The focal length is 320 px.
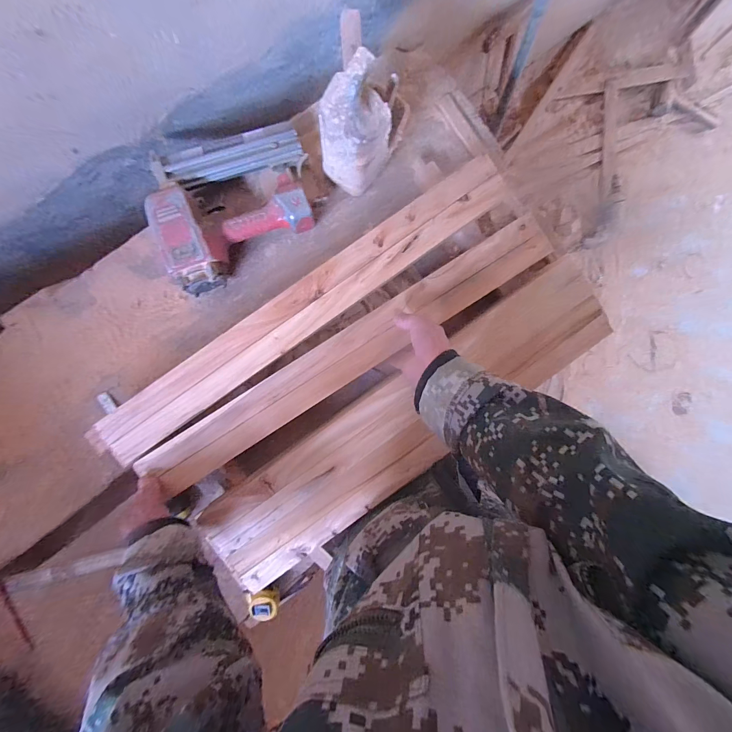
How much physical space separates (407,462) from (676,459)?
1.577 metres

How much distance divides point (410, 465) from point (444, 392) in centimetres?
22.2

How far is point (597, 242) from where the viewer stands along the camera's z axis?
136.7 centimetres

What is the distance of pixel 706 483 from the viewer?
1415 millimetres

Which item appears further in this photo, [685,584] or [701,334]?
[701,334]

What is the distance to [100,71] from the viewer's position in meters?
0.426

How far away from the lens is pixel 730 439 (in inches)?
56.47

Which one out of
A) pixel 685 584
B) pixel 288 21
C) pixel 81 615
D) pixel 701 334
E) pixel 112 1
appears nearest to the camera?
pixel 685 584

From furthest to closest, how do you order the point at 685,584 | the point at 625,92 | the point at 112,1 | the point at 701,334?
the point at 701,334 > the point at 625,92 > the point at 112,1 > the point at 685,584

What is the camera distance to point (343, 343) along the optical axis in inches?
20.89

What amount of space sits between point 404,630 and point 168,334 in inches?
22.35

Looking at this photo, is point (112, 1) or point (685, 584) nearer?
point (685, 584)

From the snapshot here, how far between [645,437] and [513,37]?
1.544 metres

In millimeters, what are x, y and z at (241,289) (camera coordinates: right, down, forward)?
(-227, -140, 584)

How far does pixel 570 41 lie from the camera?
4.289 ft

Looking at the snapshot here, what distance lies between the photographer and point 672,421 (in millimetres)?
1428

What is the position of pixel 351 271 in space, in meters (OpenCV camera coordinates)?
(-0.023, -0.154, 0.519)

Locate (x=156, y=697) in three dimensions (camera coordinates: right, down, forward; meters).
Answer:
(-0.188, 0.298, 0.287)

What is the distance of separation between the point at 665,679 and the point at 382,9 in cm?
92.2

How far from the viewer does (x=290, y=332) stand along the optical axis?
1.665 ft

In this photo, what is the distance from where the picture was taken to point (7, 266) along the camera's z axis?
2.083 ft

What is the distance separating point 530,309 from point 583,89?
4.520ft

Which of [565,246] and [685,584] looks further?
[565,246]
